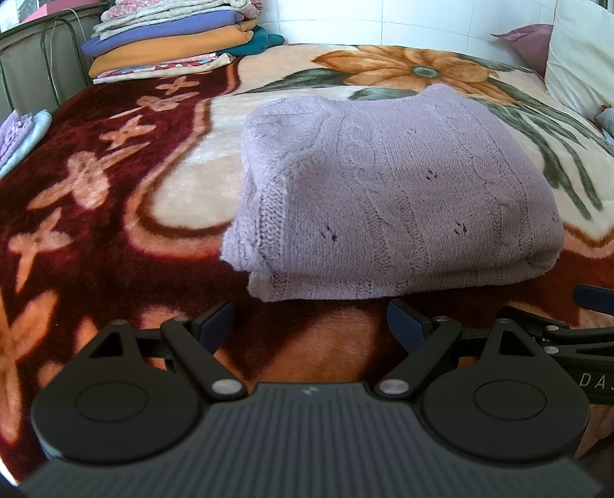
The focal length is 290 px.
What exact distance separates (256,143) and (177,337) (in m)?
0.12

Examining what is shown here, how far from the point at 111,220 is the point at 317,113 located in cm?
20.3

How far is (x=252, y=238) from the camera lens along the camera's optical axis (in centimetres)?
11.7

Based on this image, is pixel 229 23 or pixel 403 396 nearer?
pixel 403 396

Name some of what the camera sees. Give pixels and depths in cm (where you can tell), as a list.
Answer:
- lilac knitted sweater [388, 199]: 15.3 cm
- flowered blanket [114, 184]: 24.8 cm
- metal rail [42, 53]

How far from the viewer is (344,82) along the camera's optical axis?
508 millimetres

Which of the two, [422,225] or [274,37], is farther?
[274,37]

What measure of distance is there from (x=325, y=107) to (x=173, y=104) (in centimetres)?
33.2

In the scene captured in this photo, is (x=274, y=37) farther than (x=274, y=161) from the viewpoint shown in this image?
Yes

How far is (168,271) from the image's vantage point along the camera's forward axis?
17.4cm

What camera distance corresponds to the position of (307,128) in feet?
0.63

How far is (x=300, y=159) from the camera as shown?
14.1cm

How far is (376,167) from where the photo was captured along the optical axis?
0.562ft

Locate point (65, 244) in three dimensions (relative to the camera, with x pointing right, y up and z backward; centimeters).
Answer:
(-22.3, -0.9, -18.8)

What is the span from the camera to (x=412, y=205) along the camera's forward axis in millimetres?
154

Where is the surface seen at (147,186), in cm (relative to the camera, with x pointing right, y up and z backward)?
(-15.7, 4.7, -23.9)

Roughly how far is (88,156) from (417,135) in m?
0.41

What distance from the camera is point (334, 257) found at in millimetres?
129
